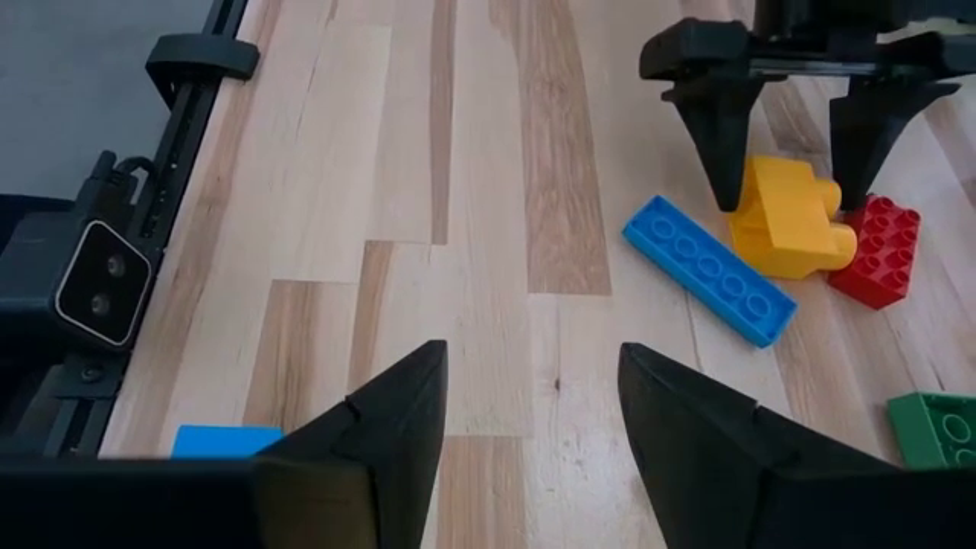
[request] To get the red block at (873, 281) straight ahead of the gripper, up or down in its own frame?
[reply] Go down.
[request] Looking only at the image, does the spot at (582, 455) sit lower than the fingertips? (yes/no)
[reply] Yes.
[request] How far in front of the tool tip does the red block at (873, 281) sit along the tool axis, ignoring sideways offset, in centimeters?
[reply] That'd be 15.8 centimeters.
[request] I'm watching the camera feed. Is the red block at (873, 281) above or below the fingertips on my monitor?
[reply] The red block at (873, 281) appears above the fingertips in the frame.
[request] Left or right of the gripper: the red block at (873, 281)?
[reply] The answer is right.
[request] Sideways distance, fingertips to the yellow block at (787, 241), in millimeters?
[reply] Estimate: 149 millimeters right.
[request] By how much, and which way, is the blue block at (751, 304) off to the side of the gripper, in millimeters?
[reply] Probably 131 millimeters right.
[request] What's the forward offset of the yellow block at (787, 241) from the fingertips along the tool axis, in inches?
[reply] I'd say 6.2 inches.
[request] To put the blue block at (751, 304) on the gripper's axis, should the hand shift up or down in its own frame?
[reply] Shift down.
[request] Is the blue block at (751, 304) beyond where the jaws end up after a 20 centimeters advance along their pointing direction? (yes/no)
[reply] no
